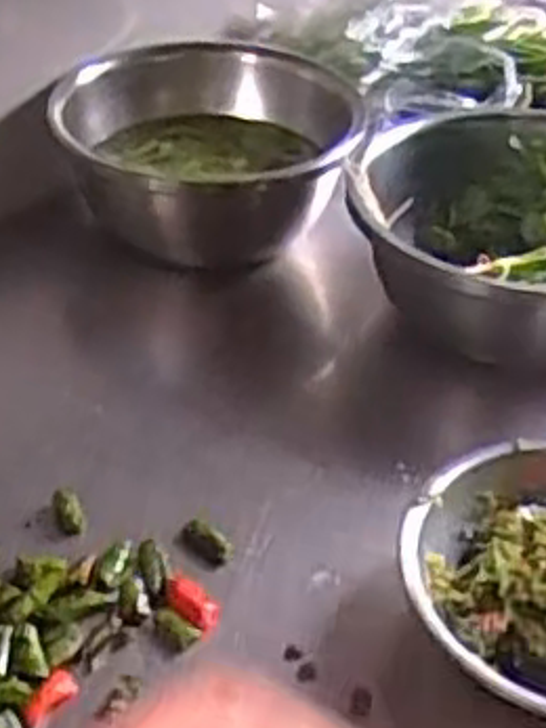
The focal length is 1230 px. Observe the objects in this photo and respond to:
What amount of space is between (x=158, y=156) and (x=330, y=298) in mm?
182

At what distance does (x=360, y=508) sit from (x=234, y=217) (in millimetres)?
233

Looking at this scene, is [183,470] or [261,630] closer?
[261,630]

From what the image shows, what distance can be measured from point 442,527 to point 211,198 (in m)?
0.28

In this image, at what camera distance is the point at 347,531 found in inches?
27.94

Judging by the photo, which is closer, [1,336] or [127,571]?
[127,571]

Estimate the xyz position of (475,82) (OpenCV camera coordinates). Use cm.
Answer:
(18.7, -26.0, 113.0)

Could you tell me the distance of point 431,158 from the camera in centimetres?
93.9

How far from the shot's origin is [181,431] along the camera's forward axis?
0.80 metres

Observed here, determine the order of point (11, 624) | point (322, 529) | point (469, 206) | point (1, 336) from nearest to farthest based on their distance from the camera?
point (11, 624)
point (322, 529)
point (1, 336)
point (469, 206)

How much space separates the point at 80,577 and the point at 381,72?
0.60m

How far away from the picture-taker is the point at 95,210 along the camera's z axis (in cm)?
93.7

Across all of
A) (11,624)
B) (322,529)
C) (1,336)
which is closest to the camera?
(11,624)

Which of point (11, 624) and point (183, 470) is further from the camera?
point (183, 470)

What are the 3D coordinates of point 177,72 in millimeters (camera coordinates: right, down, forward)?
(-78, -238, 989)

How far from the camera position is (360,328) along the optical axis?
1013 millimetres

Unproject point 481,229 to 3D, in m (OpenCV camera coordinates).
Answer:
(0.162, -0.105, 0.956)

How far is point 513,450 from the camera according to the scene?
2.285 ft

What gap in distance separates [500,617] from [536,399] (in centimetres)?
25.3

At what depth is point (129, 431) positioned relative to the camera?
78.8cm

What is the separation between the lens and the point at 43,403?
2.592 feet

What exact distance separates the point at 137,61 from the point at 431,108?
11.30 inches

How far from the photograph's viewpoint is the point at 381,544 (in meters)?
0.70
